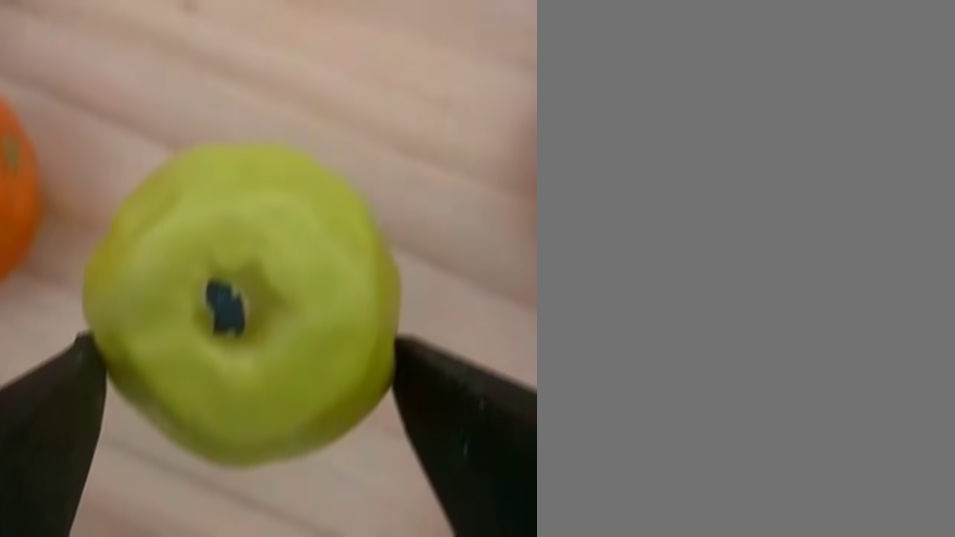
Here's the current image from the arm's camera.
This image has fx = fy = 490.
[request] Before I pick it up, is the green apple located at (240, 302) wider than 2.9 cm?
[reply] Yes.
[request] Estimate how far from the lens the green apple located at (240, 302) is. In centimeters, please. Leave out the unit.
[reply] 8.9
